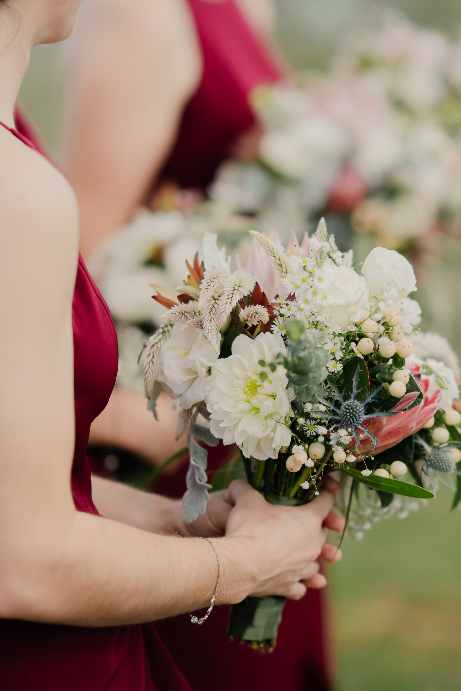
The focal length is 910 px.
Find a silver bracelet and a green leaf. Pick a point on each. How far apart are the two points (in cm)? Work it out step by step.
Silver bracelet: at (214, 594), depth ≈ 73.0 cm
Green leaf: at (389, 484), depth ≈ 74.7 cm
Gap across the image ≈ 16.6 cm
Depth gap = 74.7 - 73.0 = 1.7 cm
Total distance = √(gap across the image² + depth gap²) = √(16.6² + 1.7²) = 16.7 cm
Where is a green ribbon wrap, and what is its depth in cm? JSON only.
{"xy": [259, 609], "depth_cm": 84.0}
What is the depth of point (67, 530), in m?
0.636
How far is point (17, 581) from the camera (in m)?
0.625
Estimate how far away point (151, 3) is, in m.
1.223
